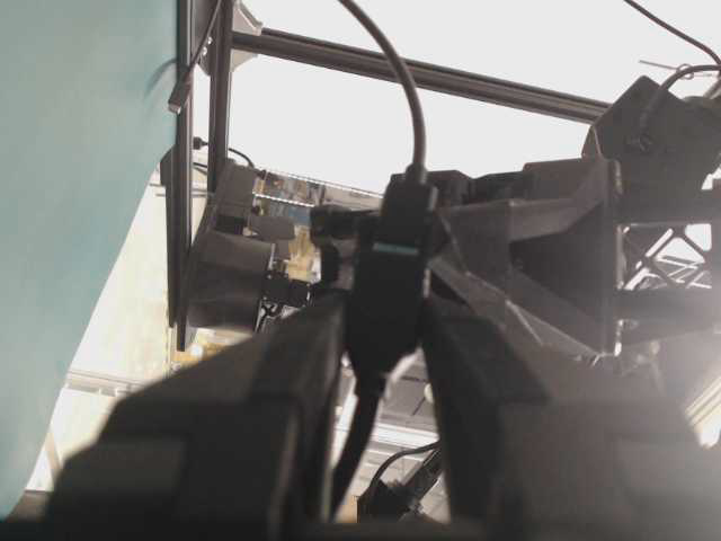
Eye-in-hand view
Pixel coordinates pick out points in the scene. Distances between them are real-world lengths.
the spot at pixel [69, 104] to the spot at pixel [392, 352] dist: 284 millimeters.
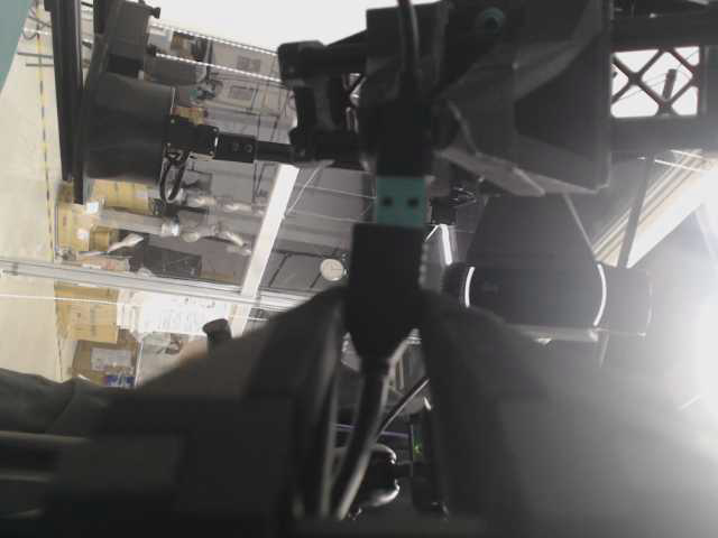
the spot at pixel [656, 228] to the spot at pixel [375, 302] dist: 2054 millimeters.
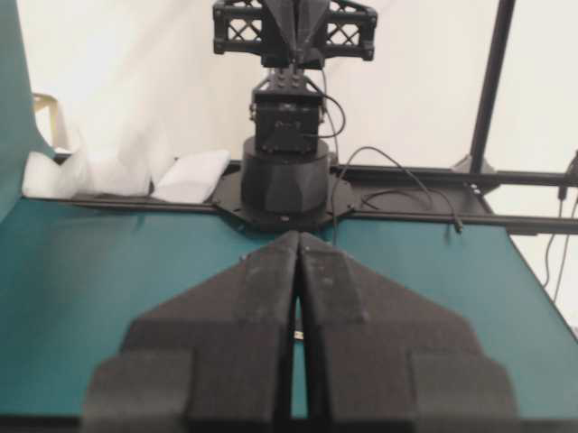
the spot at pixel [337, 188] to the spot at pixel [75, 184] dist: 387 millimeters.
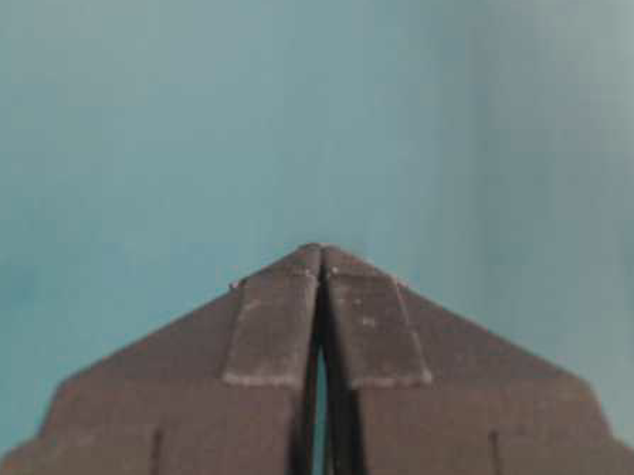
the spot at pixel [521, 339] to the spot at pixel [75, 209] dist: 169 millimeters.
